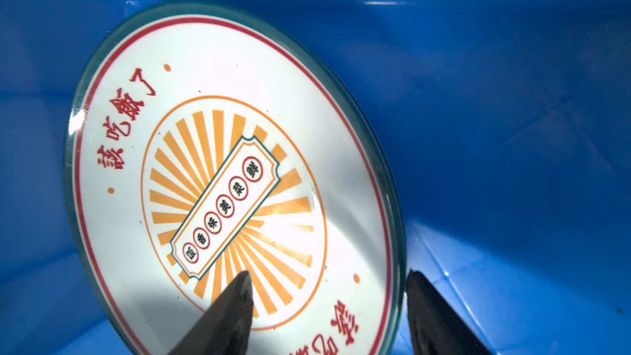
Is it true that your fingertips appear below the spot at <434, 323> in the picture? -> no
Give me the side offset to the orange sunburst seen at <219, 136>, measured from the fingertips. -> left 55 millimetres
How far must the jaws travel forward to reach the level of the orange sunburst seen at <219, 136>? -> 55 millimetres
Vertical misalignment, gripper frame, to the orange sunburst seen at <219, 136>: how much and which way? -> up 32 millimetres
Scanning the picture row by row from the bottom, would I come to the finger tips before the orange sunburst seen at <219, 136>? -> yes
